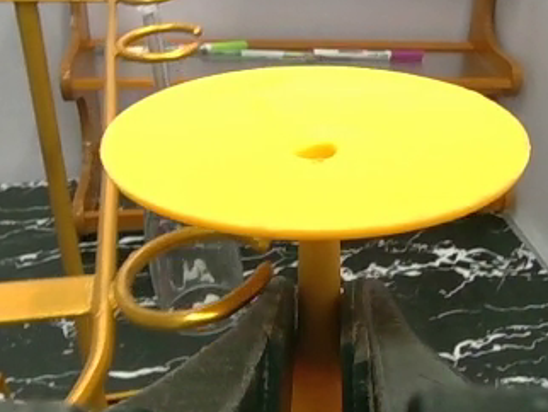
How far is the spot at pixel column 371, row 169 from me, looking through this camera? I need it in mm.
about 111 millimetres
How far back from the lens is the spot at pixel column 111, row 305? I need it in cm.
about 14.4 centimetres
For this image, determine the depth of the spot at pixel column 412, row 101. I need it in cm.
about 13.5 centimetres
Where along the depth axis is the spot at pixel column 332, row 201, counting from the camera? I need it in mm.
about 103 millimetres
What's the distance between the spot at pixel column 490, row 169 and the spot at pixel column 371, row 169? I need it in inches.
about 0.8 inches
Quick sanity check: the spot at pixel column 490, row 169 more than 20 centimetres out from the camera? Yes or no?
no
